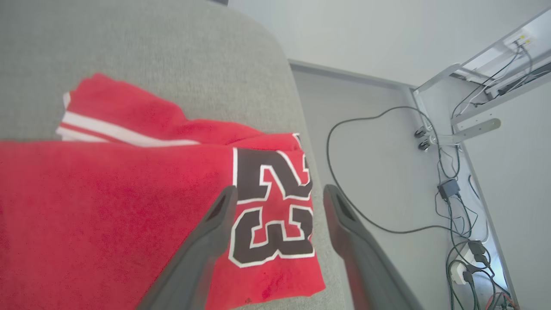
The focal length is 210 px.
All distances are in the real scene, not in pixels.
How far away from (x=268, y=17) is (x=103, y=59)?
1.428ft

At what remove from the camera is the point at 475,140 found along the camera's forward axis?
2.984 ft

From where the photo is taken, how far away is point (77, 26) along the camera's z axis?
21.3 centimetres

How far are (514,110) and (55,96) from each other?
126.1cm

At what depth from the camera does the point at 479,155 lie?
885 millimetres

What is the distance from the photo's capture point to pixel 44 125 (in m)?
0.164

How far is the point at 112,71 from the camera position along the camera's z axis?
0.204 metres

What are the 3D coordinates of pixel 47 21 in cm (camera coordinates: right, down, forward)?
(-23.4, -13.9, 20.2)

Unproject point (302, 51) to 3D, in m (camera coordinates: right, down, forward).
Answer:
(0.084, -0.327, 0.662)

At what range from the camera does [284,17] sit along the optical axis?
539 millimetres

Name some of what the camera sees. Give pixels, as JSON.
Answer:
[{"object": "looping black cable", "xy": [327, 150]}]

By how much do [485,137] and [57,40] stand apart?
1.296 meters

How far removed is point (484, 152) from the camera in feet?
2.845

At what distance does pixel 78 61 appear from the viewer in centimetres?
19.7
